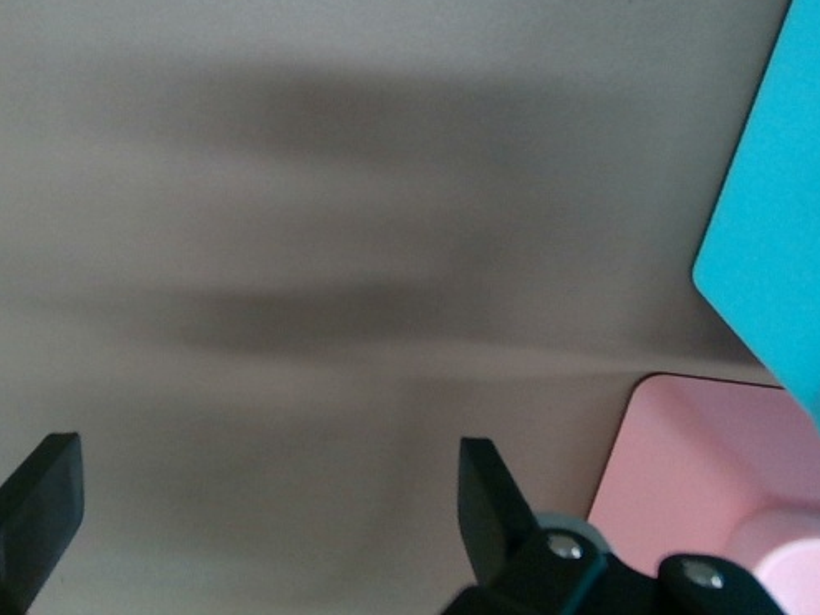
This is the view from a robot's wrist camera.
**How far is the blue bin at [792, 168] from where the fingertips are? Measure in cm.**
18.9 centimetres

**Ignoring left-right and up-down, how far ahead of the fingers along the gripper's pointing direction is the pink bin at [693, 483]? Measure in cm.**
5.7 centimetres

**Looking through the wrist camera, do I go up or down to face the pink bin at [693, 483] head-on?**
down

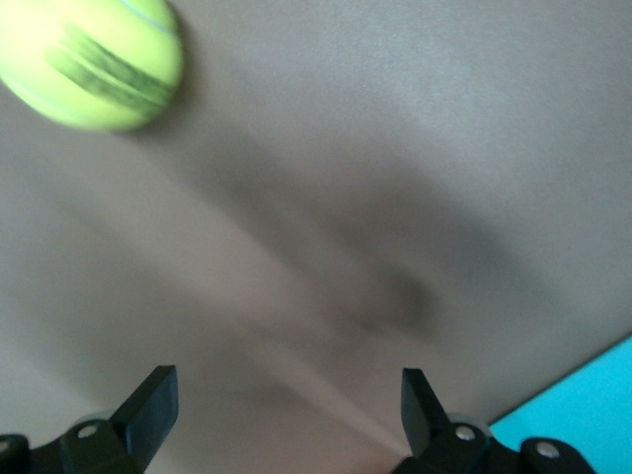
**How far is the ball at [94, 62] from where the fingertips are? Measure in cm.**
15.4 centimetres

**Ignoring left-right and up-down, how far ahead of the fingers along the gripper's pointing direction is the bin at [582, 409]? Measure in cm.**
2.7 centimetres

**Looking through the wrist camera, do I go up or down to face the bin at [582, 409] head-on?**
down

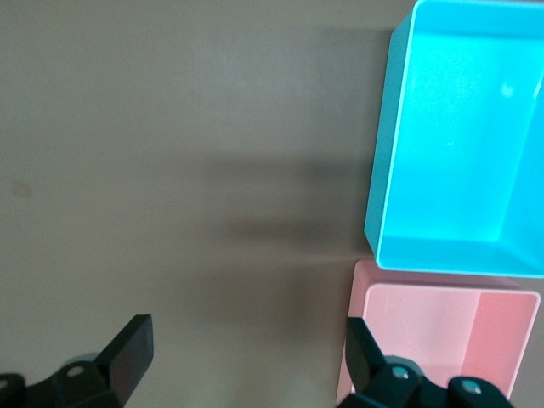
**How far is the blue bin at [384, 170] from where the fingertips are? Measure in cm.**
31.6 centimetres

